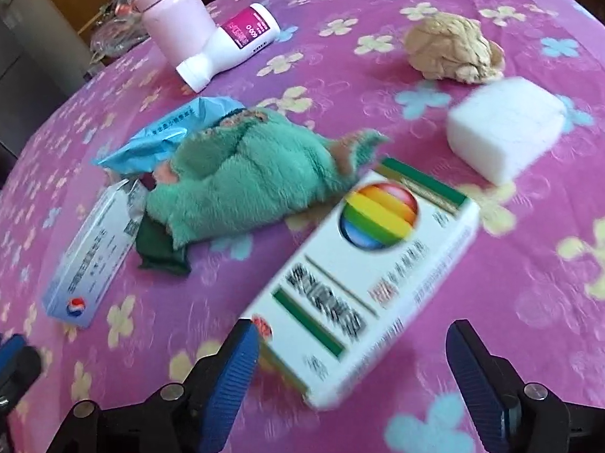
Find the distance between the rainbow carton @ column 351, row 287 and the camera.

From where the picture was taken, the rainbow carton @ column 351, row 287 is about 12.6 cm away.

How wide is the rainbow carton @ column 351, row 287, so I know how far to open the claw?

The real-world width of the rainbow carton @ column 351, row 287 is close to 5.4 cm.

